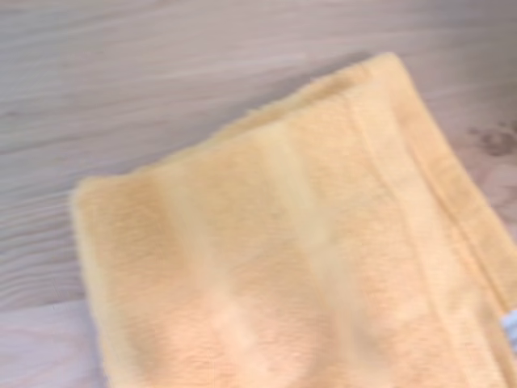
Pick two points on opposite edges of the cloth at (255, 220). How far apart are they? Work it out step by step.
True span ≈ 20.5 cm
Edges: (73, 220), (499, 220)
Span in pixels = 499 - 73 = 426 px
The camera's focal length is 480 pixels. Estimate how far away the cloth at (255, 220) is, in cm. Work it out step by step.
Distance from the camera = focal length · true span / span in pixels = 480 · 20.5 / 426 = 23.1 cm
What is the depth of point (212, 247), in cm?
22.7
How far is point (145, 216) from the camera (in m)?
0.23
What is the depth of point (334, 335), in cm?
21.9
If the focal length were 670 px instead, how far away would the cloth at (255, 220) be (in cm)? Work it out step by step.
Distance from the camera = focal length · true span / span in pixels = 670 · 20.5 / 426 = 32.2 cm
